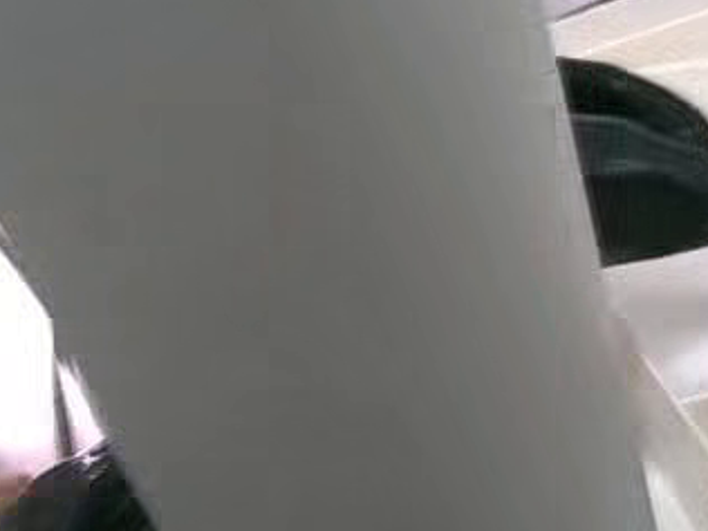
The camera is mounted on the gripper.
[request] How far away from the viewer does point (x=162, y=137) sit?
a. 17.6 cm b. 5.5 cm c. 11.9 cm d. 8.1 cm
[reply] b.
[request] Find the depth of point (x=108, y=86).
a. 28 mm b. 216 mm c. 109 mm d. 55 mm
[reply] d.
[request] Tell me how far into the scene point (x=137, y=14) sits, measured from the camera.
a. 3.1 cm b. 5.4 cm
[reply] b.
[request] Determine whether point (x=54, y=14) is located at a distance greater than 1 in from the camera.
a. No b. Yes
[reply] b.
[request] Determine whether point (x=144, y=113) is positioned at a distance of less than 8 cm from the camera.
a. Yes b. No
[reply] a.
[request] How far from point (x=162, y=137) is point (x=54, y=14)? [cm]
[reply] 0.9 cm
